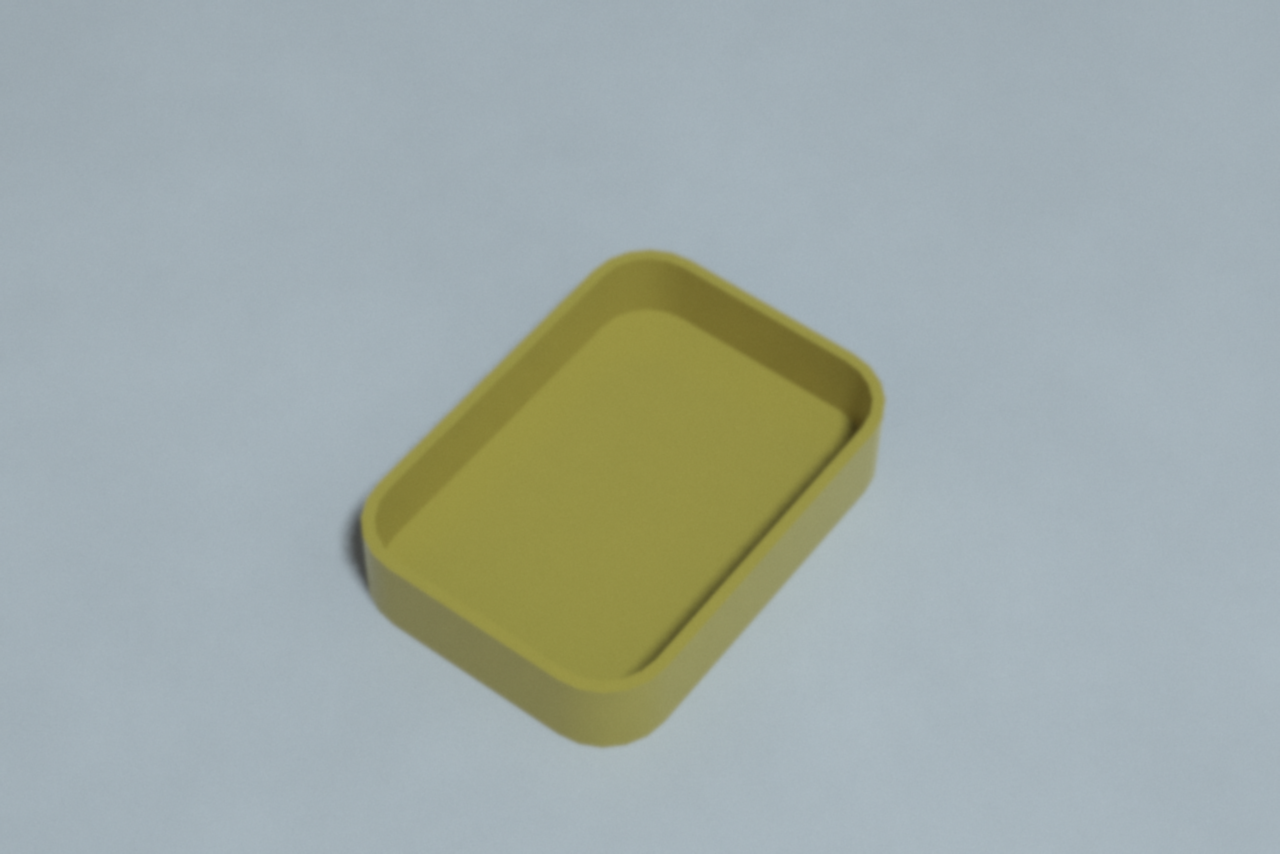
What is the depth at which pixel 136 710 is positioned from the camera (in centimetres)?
47.7

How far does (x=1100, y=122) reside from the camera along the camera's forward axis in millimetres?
568

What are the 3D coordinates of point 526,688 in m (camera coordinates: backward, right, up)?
(-0.471, -0.020, -0.046)

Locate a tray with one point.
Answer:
(623,495)

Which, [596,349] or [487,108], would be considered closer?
[596,349]

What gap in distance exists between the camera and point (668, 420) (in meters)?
0.515

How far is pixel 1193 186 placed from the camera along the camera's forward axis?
1.830 feet

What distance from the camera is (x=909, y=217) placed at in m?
0.551

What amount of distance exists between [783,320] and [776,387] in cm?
1.6

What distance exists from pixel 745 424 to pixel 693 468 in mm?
15

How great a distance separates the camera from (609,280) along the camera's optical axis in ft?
1.704

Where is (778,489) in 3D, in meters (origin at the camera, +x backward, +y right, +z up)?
(-0.505, 0.026, -0.012)

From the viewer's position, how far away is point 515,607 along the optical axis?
0.488 meters

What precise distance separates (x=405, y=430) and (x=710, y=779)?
9.5 centimetres

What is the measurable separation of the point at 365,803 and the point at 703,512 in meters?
0.084

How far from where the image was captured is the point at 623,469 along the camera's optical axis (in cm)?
50.7

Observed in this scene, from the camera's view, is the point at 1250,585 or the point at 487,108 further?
the point at 487,108

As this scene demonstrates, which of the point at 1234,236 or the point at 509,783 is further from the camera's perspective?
the point at 1234,236
